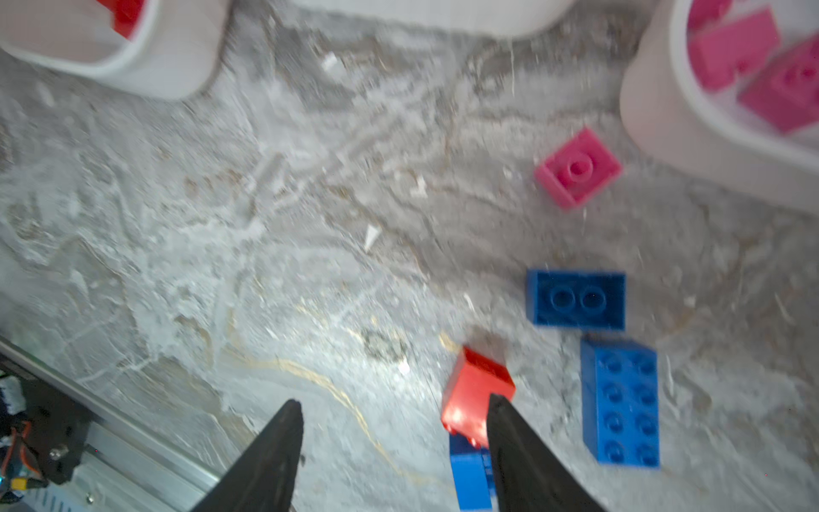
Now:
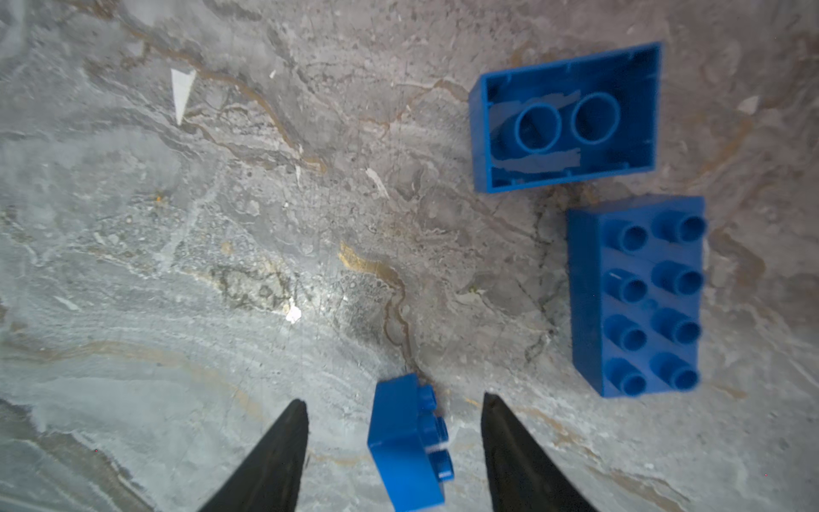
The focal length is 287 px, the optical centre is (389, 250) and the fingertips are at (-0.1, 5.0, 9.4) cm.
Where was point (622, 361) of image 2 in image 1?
[611, 440]
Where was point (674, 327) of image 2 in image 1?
[640, 423]
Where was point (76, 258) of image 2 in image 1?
[286, 308]
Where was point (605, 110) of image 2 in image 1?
[598, 297]
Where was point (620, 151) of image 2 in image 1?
[607, 319]
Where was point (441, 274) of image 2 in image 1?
[500, 361]
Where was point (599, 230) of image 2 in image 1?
[596, 356]
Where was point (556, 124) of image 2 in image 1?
[572, 299]
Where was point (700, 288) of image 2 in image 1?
[659, 404]
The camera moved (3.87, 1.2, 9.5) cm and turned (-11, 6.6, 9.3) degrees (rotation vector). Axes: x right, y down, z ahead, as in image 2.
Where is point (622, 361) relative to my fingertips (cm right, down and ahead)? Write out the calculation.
Match in image 1: (611, 440)
Lens distortion: small
Corrected for the turn = (611, 440) rotated by (11, -6.6, -9.3) degrees = (566, 330)
Shift in x = 566 - 622 = -56 px
Pixels from centre = 566 - 389 = 177 px
Depth = (focal length · move right - pixels from centre · move ahead) / shift = (287 · 3.87 - 177 · 9.5) / (-56) = (1110.69 - 1681.5) / (-56) = -570.81 / (-56) = 10.2 cm
Right of the camera ≈ 8.4 cm
Down from the camera ≈ 3.7 cm
Offset = (right, down, depth) - fingertips = (8.4, 3.7, 10.2) - (-0.1, 5.0, 9.4) = (8.5, -1.3, 0.8) cm
If I closed now, would that point be between the fingertips? no
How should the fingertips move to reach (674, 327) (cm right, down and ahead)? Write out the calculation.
Match in image 1: (640, 423)
Lens distortion: small
Corrected for the turn = (640, 423) rotated by (11, -6.6, -9.3) degrees = (588, 312)
Shift in x = 588 - 674 = -86 px
Pixels from centre = 588 - 389 = 199 px
Depth = (focal length · move right - pixels from centre · move ahead) / shift = (287 · 3.87 - 199 · 9.5) / (-86) = (1110.69 - 1890.5) / (-86) = -779.81 / (-86) = 9.1 cm
Right of the camera ≈ 9.1 cm
Down from the camera ≈ 2.3 cm
Offset = (right, down, depth) - fingertips = (9.1, 2.3, 9.1) - (-0.1, 5.0, 9.4) = (9.2, -2.7, -0.3) cm
If I closed now, would that point be between the fingertips? no
